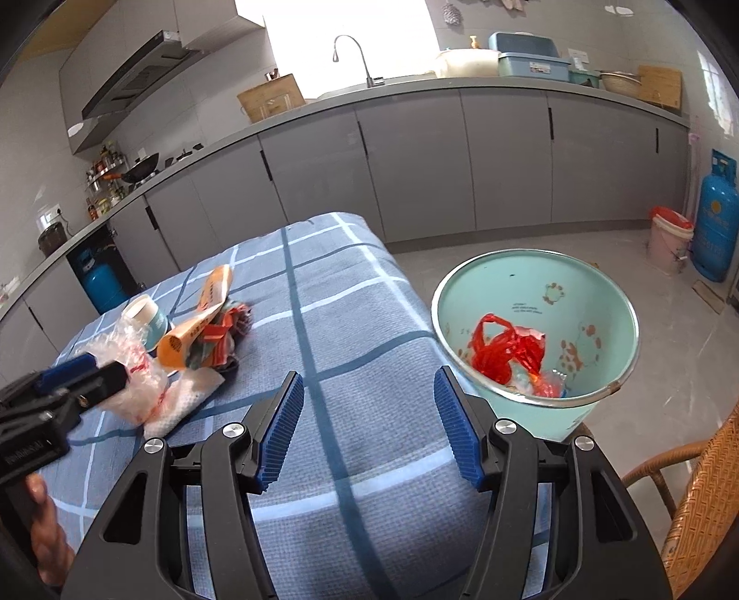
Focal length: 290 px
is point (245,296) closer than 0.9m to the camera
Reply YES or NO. YES
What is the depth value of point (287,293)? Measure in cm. 34.4cm
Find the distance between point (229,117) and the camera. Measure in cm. 137.1cm
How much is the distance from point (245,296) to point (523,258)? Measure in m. 0.365m
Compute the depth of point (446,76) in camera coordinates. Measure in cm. 86.5cm
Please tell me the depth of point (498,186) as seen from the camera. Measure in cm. 106.6cm
